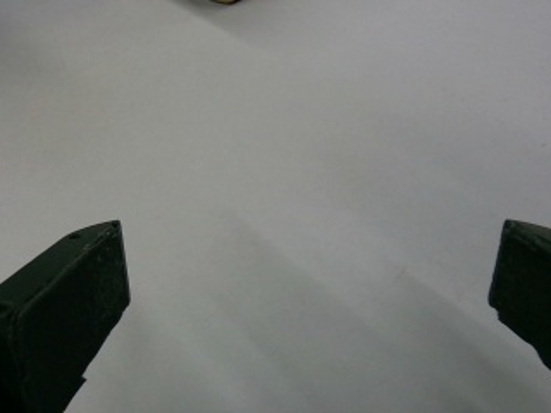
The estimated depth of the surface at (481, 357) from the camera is 11.2 centimetres.
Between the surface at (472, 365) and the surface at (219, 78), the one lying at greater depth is the surface at (219, 78).
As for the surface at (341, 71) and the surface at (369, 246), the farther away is the surface at (341, 71).
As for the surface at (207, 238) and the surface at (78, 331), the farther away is the surface at (207, 238).
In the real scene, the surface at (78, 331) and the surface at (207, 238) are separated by 7.3 centimetres, point to point.
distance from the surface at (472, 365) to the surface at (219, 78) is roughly 16.3 centimetres
